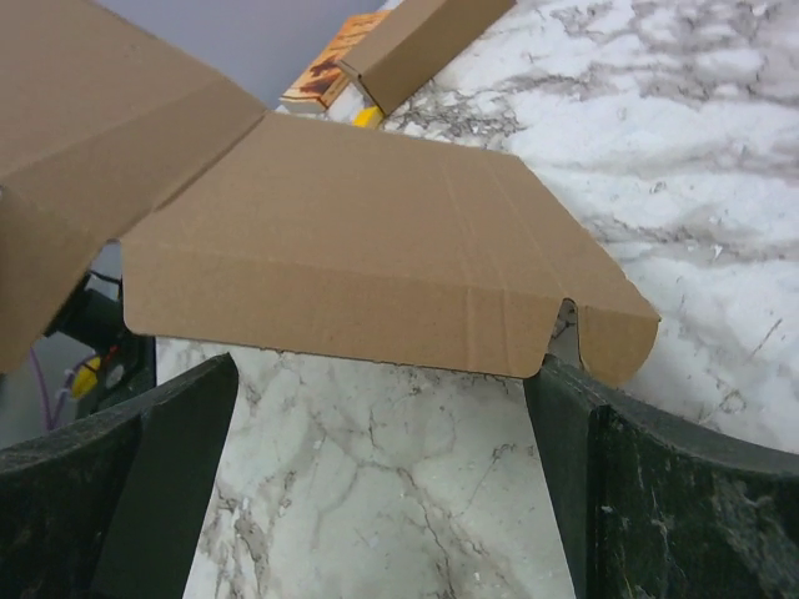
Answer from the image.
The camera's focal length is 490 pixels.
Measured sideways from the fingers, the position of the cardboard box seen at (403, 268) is 7 millimeters to the right.
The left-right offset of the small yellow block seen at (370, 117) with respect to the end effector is 21 millimeters to the left.
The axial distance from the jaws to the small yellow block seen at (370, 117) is 409 millimeters.
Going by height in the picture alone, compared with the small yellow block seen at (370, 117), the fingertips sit lower.
